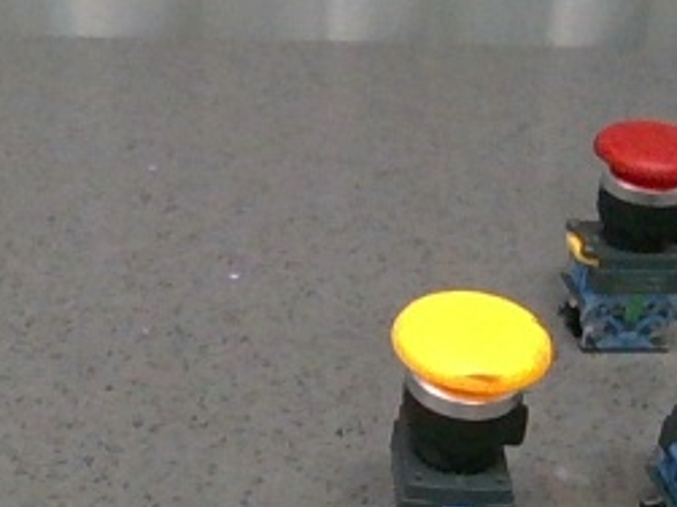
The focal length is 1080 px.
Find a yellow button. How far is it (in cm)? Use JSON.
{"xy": [478, 346], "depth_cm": 26.3}
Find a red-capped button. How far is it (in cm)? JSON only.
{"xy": [645, 152], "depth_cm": 36.0}
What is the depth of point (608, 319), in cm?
38.7
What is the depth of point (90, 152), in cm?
54.0
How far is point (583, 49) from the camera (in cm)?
69.2
